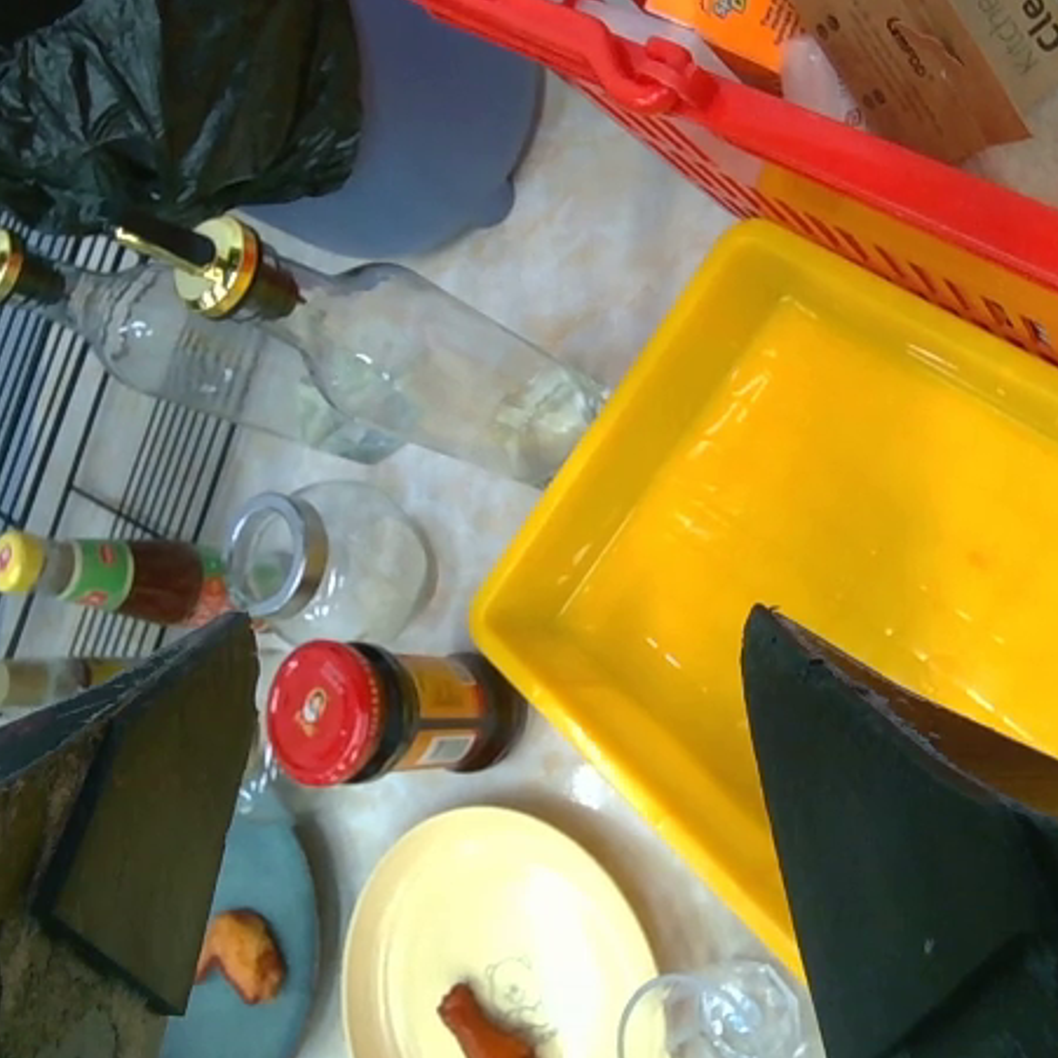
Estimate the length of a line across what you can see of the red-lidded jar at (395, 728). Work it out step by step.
Physical size ≈ 5.3 cm
Edges: (395, 655), (395, 770)
Apparent size = 770 - 655 = 115 px
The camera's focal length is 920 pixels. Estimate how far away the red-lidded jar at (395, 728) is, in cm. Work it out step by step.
Distance from the camera = focal length · physical size / apparent size = 920 · 5.3 / 115 = 42.4 cm
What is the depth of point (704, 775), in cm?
44.4
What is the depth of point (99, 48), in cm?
36.5
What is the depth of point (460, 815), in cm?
49.3
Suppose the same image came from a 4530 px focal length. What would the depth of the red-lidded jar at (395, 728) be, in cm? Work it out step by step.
Distance from the camera = focal length · physical size / apparent size = 4530 · 5.3 / 115 = 208.8 cm
